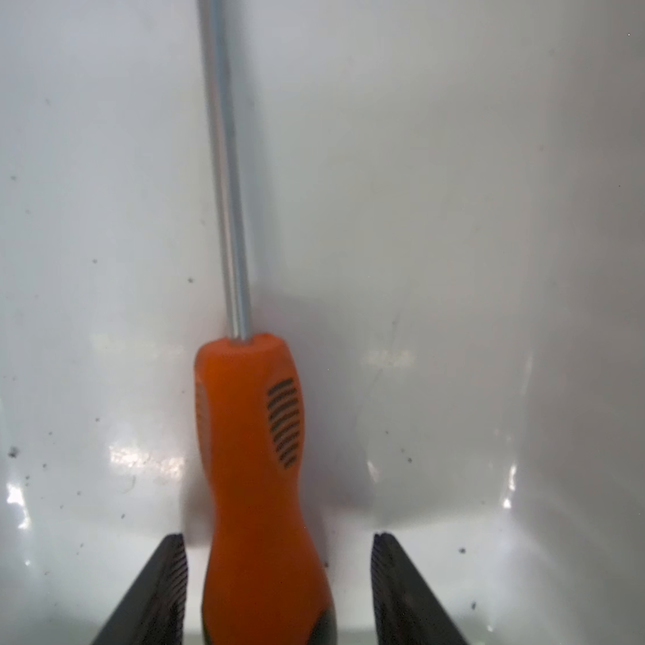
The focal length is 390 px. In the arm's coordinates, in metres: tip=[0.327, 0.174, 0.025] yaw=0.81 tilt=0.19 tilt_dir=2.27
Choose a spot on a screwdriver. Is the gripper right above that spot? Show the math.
Screwdriver: at (256, 478)
Where the gripper would land: (293, 561)
Offset right in the image ≈ -0.009 m
Offset up in the image ≈ 0.028 m
Image right, in the arm's axes = (cos(yaw), sin(yaw)) = (cos(0.81), sin(0.81)) = (0.689, 0.724)
Image up, in the arm's axes = (-sin(yaw), cos(yaw)) = (-0.724, 0.689)
Move = offset right × image right + offset up × image up = -0.009 × (0.689, 0.724) + 0.028 × (-0.724, 0.689) = (-0.026, 0.013) m
Goal = tip + move = (0.327, 0.174) + (-0.026, 0.013) = (0.301, 0.187) m
Distance to move = √((-0.026)² + 0.013²) = 0.029 m
Lined up (within 0.02 m)? 0.029 ≥ 0.02, so no
